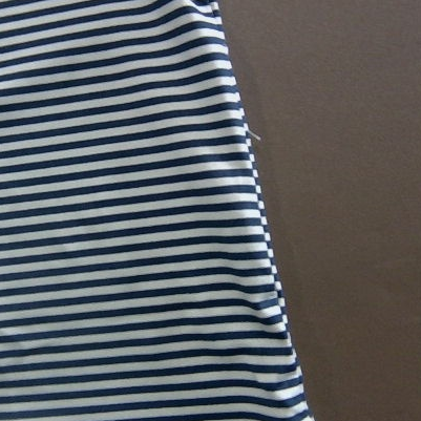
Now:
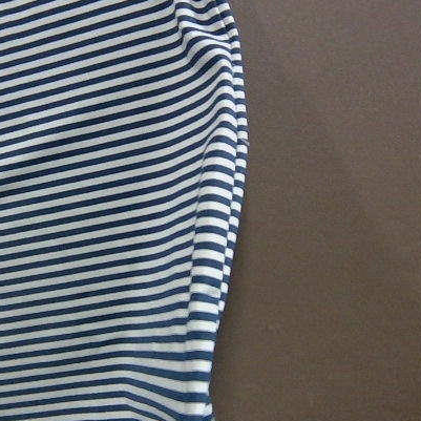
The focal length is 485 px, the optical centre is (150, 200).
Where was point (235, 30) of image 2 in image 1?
[213, 3]
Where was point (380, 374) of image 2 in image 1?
[354, 408]
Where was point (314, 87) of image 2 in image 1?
[297, 74]
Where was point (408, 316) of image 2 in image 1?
[389, 342]
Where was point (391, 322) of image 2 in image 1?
[369, 348]
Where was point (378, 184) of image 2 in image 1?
[362, 187]
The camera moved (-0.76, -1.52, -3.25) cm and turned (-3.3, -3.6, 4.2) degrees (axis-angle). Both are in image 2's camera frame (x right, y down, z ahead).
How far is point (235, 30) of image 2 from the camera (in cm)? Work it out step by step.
In image 1: (213, 3)
Lens distortion: small
With the camera's turn undone = (213, 3) rotated by (3.3, 3.6, -4.2) degrees = (230, -38)
Shift in y = -38 - 30 = -68 px
Pixels from centre = -38 - 200 = -238 px
Depth = (focal length × move down - pixels from centre × move ahead) / shift = (485 × (-1.52) - (-238) × (-3.25)) / (-68) = (-737.2 - 773.5) / (-68) = -1510.7 / (-68) = 22.2 cm
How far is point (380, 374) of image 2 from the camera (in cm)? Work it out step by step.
In image 1: (354, 408)
Lens distortion: small
With the camera's turn undone = (354, 408) rotated by (3.3, 3.6, -4.2) degrees = (400, 365)
Shift in x = 400 - 380 = 20 px
Pixels from centre = 400 - 150 = 250 px
Depth = (focal length × move right - pixels from centre × move ahead) / shift = (485 × (-0.76) - 250 × (-3.25)) / 20 = (-368.6 - (-812.5)) / 20 = 443.9 / 20 = 22.2 cm
